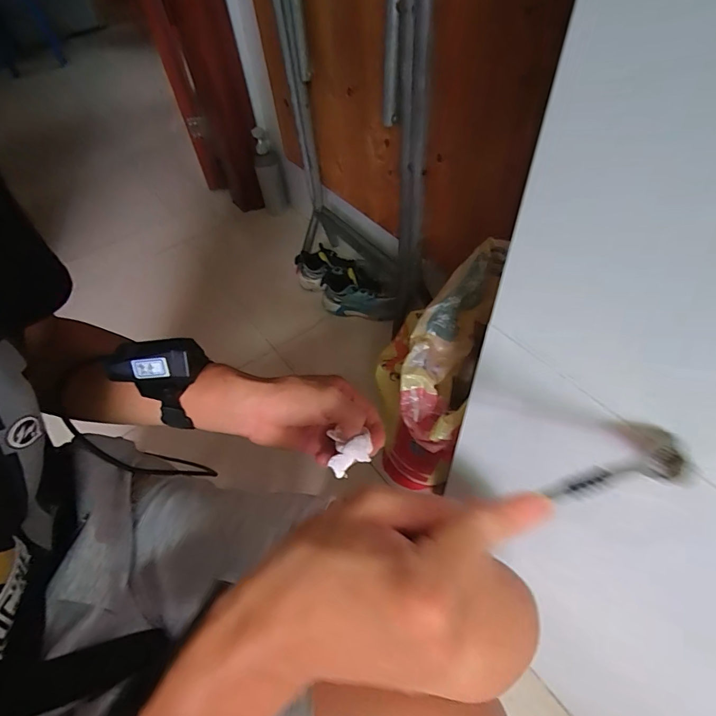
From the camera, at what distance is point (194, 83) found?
1.181 meters

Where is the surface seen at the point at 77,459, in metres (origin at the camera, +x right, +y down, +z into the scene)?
(-0.255, 0.092, 0.384)

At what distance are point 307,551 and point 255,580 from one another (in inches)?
1.22

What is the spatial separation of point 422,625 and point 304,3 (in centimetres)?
90.6

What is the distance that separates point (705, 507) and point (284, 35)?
96.8 cm

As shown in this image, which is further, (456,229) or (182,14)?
(182,14)

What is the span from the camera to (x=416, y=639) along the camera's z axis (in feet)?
0.540

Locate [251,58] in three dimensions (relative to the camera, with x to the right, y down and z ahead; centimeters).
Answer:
(-27.6, -77.5, 109.4)

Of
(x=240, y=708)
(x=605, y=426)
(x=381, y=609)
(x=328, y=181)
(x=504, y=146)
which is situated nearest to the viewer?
(x=381, y=609)

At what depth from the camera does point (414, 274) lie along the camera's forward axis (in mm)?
904

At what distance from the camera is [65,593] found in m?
0.307

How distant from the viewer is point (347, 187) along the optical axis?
0.952 meters

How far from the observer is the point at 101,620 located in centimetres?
32.6

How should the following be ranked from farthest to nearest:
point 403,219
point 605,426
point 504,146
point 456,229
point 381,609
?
point 403,219, point 456,229, point 504,146, point 605,426, point 381,609

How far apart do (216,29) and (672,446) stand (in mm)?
1287

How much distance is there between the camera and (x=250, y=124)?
1.195 metres

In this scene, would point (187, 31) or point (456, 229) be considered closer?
point (456, 229)

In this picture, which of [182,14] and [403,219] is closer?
[403,219]

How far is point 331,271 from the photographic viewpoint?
112.6 cm

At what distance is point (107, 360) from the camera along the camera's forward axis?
1.094 feet

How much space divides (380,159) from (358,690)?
31.07 inches

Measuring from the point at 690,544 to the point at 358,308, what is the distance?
0.801m

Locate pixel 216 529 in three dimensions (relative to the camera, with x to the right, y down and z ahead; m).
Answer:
(-0.122, 0.147, 0.363)
